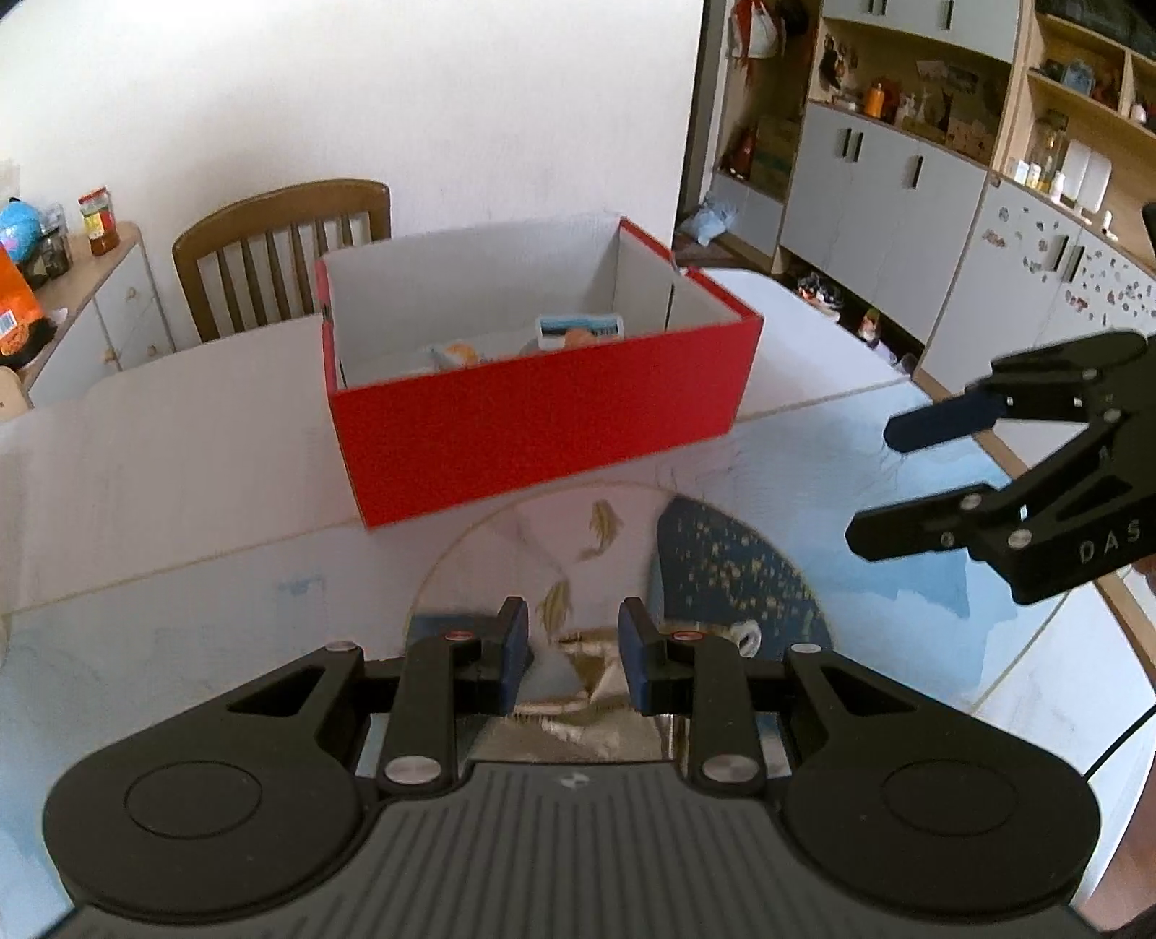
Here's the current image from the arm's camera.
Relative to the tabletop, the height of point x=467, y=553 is 0 millimeters.
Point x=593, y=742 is 32 millimeters above the tabletop.
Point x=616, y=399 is 64 millimeters above the tabletop.
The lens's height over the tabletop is 266 millimeters.
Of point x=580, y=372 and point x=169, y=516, point x=169, y=516 is lower.
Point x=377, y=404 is 98 millimeters above the tabletop.
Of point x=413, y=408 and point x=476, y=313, point x=476, y=313 is lower.
